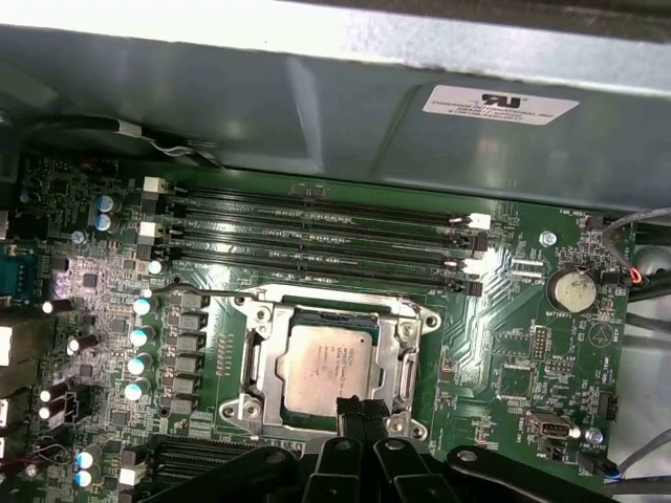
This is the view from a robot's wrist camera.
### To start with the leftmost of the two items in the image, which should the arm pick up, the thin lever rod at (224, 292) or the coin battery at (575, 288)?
The thin lever rod.

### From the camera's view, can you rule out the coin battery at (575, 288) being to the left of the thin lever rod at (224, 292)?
Yes.

